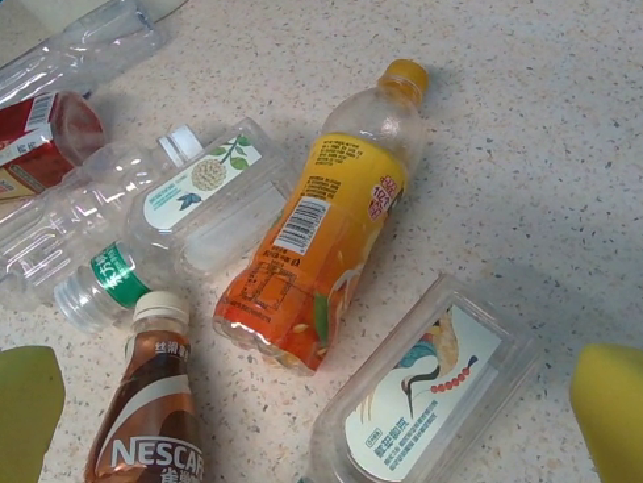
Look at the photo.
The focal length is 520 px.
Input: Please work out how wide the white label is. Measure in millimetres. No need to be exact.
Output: 29 millimetres
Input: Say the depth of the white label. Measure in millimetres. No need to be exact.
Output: 213 millimetres
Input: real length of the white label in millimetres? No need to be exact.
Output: 77 millimetres
